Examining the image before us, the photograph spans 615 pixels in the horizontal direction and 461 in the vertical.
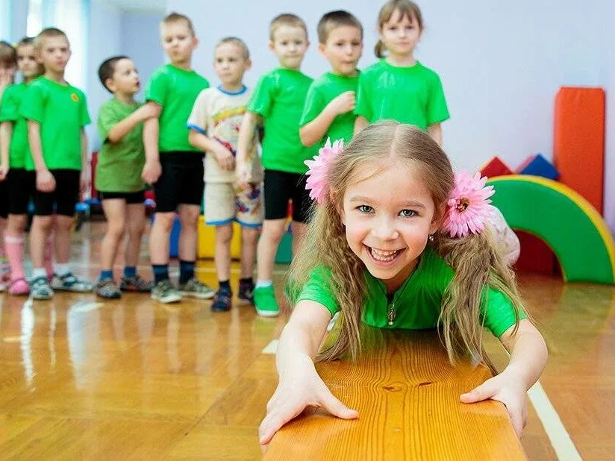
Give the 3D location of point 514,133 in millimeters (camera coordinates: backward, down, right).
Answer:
(-5291, -676, 1448)

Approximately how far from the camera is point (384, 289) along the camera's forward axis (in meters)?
1.39

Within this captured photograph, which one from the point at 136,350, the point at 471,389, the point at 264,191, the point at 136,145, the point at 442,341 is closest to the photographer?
the point at 471,389

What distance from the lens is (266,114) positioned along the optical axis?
315cm

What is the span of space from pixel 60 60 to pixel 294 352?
293 cm

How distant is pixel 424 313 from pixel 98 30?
10.7 m

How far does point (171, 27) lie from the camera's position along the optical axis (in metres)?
3.46

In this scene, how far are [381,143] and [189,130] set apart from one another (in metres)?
2.42

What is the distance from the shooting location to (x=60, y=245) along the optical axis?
3.79 metres

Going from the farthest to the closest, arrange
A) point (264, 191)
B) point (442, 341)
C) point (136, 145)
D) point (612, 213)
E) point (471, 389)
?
point (612, 213)
point (136, 145)
point (264, 191)
point (442, 341)
point (471, 389)

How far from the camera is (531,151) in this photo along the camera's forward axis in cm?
530

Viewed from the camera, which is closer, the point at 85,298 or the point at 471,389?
the point at 471,389

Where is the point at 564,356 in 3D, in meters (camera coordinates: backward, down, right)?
(-2.40, 0.40, 0.81)

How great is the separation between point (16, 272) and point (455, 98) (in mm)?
3179

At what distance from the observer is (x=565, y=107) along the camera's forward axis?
4837mm

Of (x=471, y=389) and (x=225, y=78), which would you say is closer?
(x=471, y=389)

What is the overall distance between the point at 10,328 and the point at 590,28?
4.23 metres

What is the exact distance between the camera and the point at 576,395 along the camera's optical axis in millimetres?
1973

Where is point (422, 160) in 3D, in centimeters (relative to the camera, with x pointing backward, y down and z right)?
(-121, -11, 18)

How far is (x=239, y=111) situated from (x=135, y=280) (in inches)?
41.8

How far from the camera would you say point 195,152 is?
11.7ft

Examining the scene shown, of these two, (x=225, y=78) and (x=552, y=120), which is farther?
(x=552, y=120)

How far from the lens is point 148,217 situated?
9.41 metres
